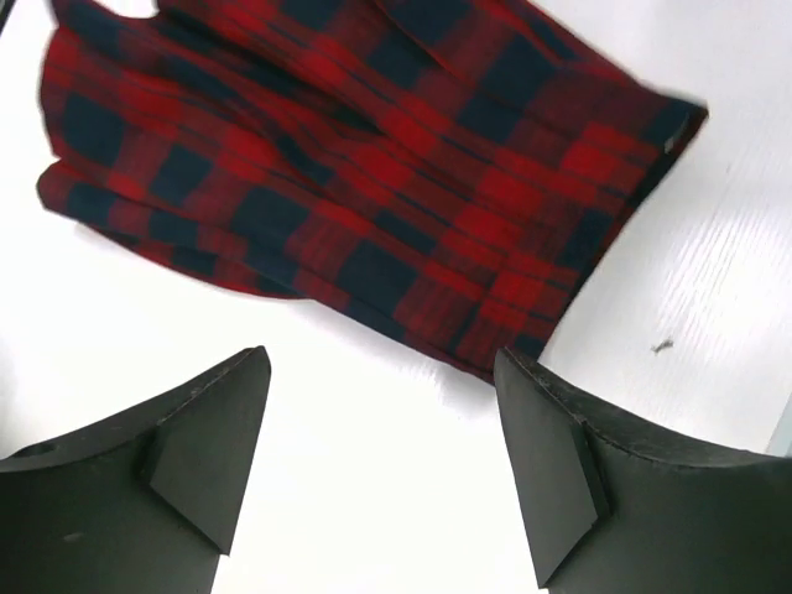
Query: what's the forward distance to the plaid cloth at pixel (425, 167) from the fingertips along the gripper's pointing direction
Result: 0.175m.
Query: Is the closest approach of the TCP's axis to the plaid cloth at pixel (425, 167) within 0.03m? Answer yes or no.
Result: No.
